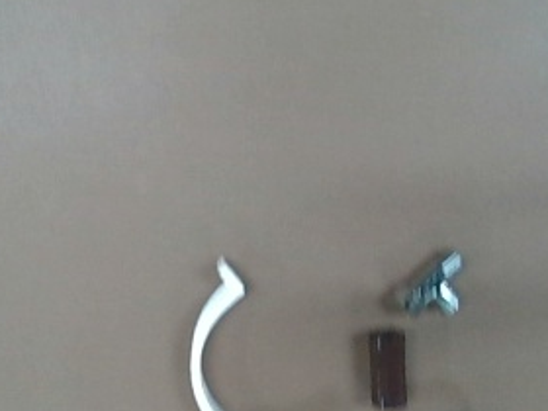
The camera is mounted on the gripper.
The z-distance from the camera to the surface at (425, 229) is 617 mm.
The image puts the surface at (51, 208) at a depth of 594 mm.
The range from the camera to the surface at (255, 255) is 610 mm.
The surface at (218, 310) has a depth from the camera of 600 mm.
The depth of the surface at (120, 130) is 590 mm.
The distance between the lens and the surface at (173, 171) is 597 mm.
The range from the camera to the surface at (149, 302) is 608 mm.
